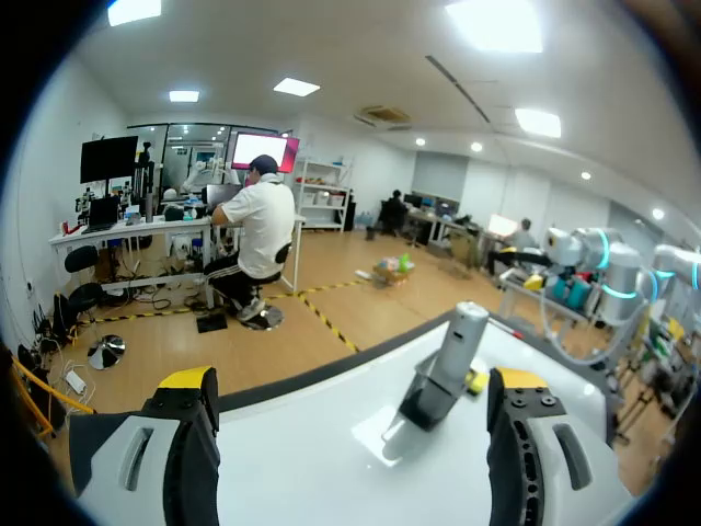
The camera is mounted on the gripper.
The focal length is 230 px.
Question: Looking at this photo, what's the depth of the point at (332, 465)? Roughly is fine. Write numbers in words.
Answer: Two hundred seventeen millimetres.

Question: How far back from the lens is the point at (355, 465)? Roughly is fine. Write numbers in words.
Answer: Two hundred twenty-two millimetres.

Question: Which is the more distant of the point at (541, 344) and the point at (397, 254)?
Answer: The point at (397, 254).

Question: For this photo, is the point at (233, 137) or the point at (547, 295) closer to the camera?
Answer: The point at (547, 295).

